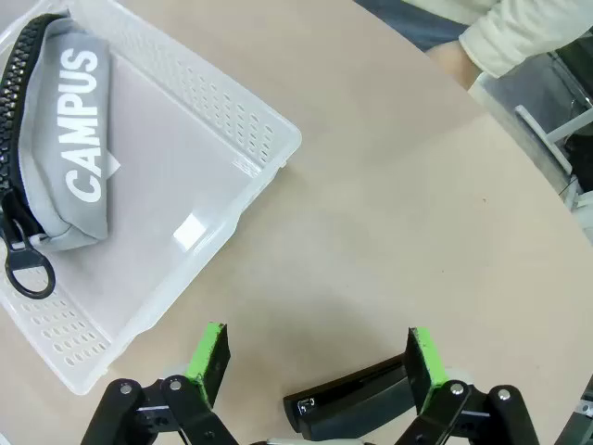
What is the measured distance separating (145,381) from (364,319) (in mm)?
185

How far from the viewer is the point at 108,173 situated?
255 mm

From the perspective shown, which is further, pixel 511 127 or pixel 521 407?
pixel 511 127

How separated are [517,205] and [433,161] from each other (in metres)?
0.11

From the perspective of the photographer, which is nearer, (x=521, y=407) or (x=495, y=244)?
(x=521, y=407)

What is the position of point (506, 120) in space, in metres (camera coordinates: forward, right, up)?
(1.251, 0.950, 0.491)

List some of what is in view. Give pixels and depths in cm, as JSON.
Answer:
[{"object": "small black stapler", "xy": [357, 403], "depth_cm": 20.0}]

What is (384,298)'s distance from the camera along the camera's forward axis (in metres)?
0.27

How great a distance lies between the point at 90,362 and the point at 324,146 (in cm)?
24.9

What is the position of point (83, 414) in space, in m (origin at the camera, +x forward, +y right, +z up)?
(0.216, -0.185, -0.161)

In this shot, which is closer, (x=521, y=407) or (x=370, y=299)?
(x=521, y=407)

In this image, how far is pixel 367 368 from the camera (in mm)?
252

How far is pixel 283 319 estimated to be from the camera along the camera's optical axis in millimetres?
253

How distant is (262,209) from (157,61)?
154 mm

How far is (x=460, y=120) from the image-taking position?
0.31 metres

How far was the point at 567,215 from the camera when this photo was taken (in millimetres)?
311

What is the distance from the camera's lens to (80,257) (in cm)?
23.8

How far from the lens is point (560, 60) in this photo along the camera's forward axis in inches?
56.82
